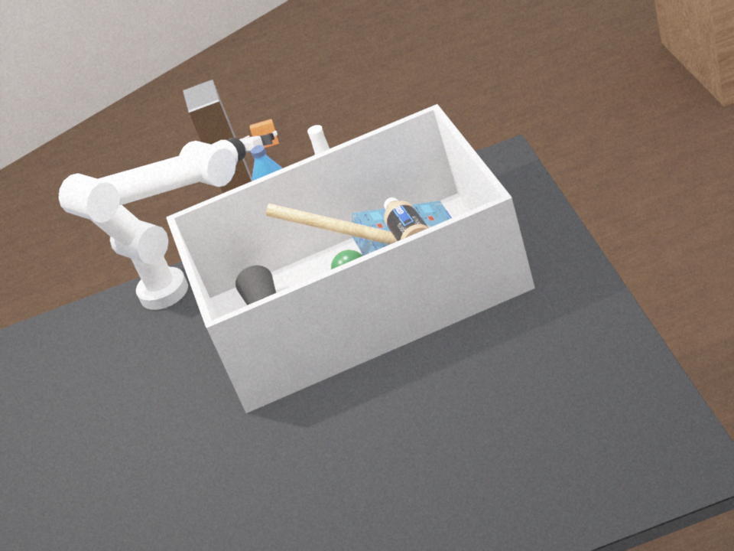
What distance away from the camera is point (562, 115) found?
4708mm

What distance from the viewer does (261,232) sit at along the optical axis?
9.100 feet

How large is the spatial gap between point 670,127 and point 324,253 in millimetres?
2029

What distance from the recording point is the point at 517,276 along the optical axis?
253.6 cm

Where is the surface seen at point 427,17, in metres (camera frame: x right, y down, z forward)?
(0.252, -1.070, 5.542)

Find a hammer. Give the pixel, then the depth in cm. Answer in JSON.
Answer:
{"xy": [330, 224], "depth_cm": 260.9}

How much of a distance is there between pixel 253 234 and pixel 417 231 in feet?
1.428

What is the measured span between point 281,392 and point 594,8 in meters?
3.164

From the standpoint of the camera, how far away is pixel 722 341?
11.952 feet

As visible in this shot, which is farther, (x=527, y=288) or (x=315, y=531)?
(x=527, y=288)

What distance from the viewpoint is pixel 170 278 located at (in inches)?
112.02

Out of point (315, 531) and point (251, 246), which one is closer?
point (315, 531)

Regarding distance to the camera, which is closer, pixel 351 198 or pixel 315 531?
pixel 315 531

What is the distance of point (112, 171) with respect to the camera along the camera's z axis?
5269 millimetres

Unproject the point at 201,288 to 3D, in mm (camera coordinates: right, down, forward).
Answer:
(-320, 24, 2581)

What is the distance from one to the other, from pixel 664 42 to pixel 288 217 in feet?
8.688

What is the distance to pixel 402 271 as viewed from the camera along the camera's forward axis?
8.031 feet

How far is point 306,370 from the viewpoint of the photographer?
250.4cm
